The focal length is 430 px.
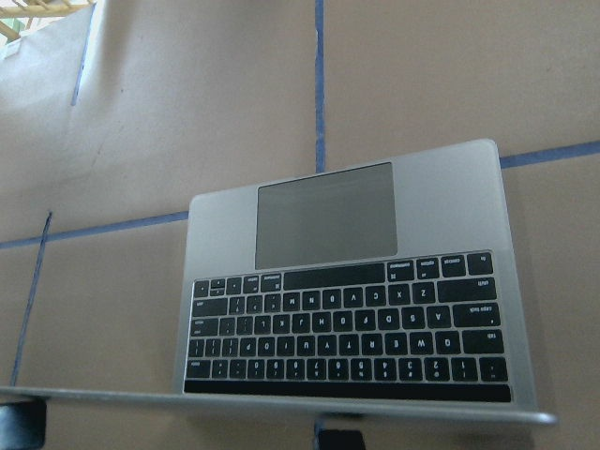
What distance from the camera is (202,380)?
1.302ft

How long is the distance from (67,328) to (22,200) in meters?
0.23

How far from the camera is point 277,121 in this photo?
46.4 cm

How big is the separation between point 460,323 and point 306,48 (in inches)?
13.07

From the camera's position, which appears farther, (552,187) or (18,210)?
(18,210)

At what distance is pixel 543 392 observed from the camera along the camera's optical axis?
0.951 feet

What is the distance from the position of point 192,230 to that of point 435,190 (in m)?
0.25

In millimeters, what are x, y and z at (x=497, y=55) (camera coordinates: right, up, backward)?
(172, 147, -379)

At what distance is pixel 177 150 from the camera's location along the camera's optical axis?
518 mm

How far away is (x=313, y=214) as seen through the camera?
400 millimetres

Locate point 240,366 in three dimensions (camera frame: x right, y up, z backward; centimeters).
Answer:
(-5.4, -12.6, -38.4)

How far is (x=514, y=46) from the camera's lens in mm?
375

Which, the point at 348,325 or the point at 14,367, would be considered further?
the point at 14,367

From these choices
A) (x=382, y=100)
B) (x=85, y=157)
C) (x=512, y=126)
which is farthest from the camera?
(x=85, y=157)

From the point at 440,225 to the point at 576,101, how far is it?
14.3cm

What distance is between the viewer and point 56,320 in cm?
51.9

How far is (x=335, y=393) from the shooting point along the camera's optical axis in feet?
1.12

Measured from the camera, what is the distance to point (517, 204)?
0.33 metres

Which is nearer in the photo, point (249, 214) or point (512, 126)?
point (512, 126)

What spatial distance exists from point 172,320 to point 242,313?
0.09 meters

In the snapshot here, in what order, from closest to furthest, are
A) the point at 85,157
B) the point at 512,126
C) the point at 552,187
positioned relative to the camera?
the point at 552,187 → the point at 512,126 → the point at 85,157

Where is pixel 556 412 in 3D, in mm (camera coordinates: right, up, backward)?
(168, -125, -284)

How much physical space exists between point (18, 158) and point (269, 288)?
0.51m
